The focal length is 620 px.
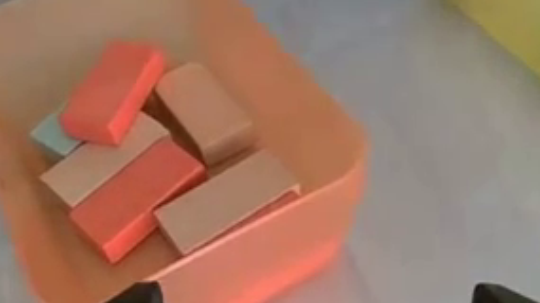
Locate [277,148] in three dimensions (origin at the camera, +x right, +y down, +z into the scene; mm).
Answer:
(3, -1, 297)

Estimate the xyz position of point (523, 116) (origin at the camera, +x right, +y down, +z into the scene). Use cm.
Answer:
(12.7, -1.7, 31.3)

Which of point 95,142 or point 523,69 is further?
point 523,69

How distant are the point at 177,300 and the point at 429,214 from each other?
0.418 ft

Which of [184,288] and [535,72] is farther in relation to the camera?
[535,72]

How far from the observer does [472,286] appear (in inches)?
9.95

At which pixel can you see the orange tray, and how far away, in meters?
(277, 250), 0.222 meters

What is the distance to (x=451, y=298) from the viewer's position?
25.0 centimetres

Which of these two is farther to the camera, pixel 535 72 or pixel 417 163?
pixel 535 72

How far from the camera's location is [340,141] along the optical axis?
23.9 centimetres

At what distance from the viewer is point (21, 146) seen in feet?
1.021

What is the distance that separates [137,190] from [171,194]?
16 millimetres

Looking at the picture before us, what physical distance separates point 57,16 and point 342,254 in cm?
18.3

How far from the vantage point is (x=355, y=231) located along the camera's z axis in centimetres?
27.7

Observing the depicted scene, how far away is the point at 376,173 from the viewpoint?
0.299 m

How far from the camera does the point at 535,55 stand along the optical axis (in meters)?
0.325

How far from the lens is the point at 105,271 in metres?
0.270

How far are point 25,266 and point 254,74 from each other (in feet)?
0.457
